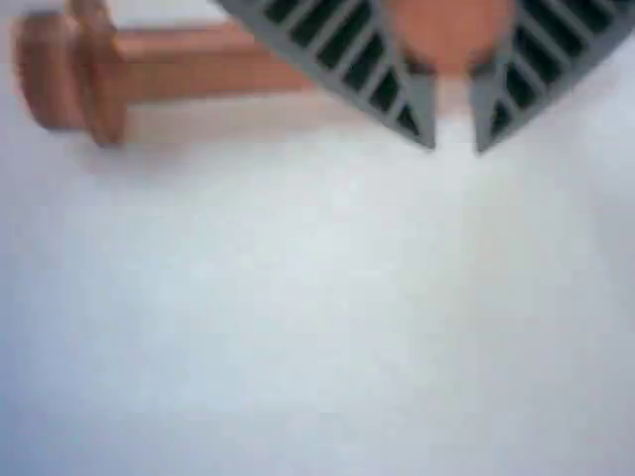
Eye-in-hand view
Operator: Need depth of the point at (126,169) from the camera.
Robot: 16.2 cm
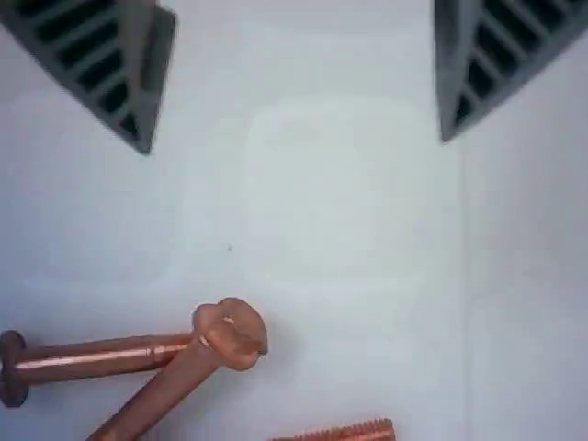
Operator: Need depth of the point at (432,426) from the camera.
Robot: 22.8 cm
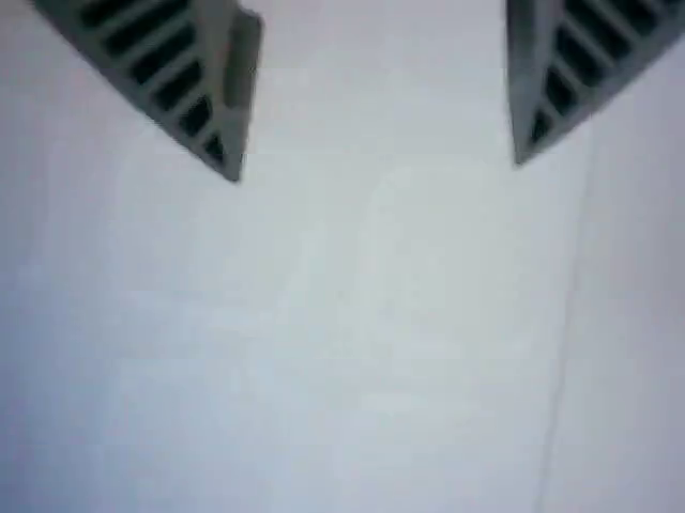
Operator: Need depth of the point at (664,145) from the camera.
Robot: 30.0 cm
